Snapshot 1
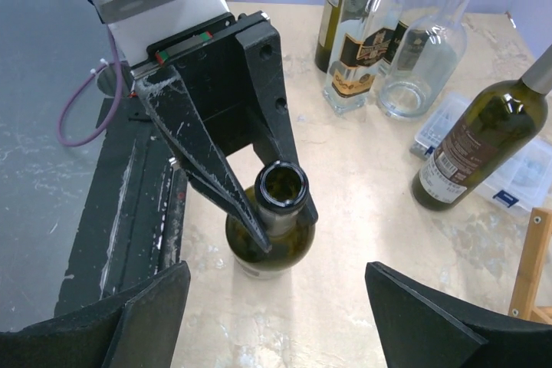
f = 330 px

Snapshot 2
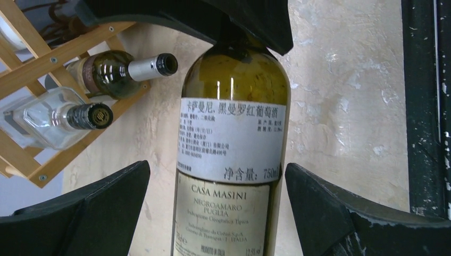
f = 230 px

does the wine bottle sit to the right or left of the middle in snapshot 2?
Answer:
left
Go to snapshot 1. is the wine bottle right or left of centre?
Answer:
right
